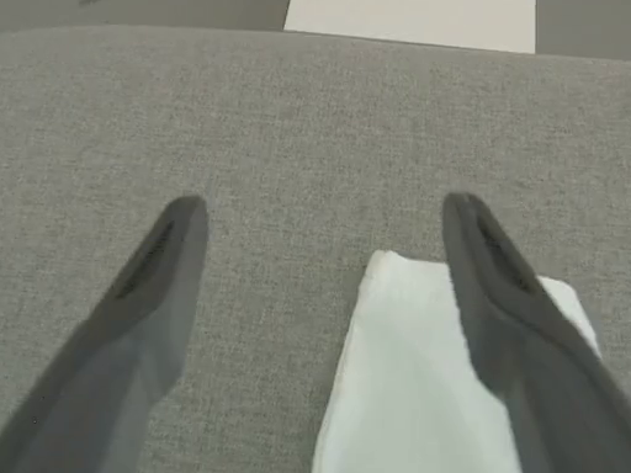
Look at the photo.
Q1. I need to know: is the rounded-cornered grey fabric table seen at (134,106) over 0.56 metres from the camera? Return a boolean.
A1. false

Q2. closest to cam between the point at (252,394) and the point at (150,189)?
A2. the point at (252,394)

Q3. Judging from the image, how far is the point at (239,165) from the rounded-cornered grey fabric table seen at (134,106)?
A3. about 0.060 metres

